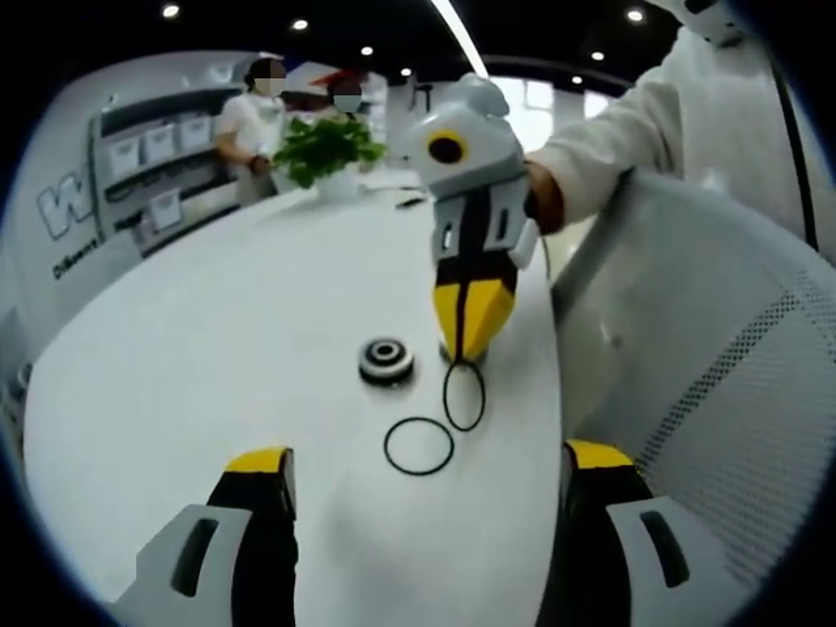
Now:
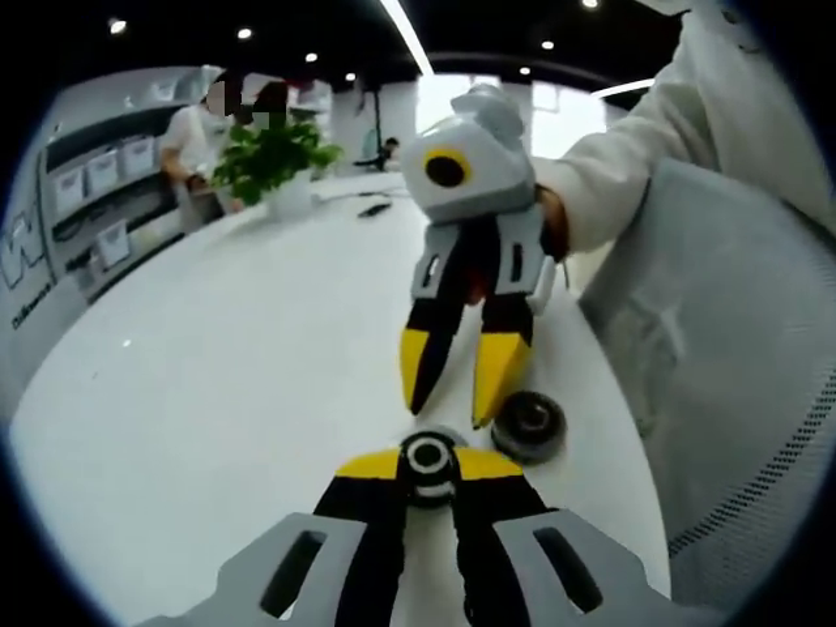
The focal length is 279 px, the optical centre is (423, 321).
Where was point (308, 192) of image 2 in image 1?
[356, 182]
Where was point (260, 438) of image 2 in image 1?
[294, 335]
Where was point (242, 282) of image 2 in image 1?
[294, 248]
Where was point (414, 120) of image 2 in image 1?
hidden
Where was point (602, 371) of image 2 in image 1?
[546, 329]
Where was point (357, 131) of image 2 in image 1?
[410, 125]
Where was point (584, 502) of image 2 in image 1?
[494, 401]
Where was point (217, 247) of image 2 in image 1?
[271, 220]
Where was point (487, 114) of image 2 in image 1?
moved
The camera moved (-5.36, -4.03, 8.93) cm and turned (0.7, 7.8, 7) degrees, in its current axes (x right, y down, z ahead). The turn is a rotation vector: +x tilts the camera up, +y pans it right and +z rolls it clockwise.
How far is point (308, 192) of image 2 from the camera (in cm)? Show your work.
Match in image 1: (356, 182)
Lens distortion: too large to triangulate
Estimated depth ≈ 68.4 cm
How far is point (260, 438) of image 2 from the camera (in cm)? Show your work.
Match in image 1: (294, 335)
Lens distortion: too large to triangulate
Estimated depth ≈ 14.4 cm
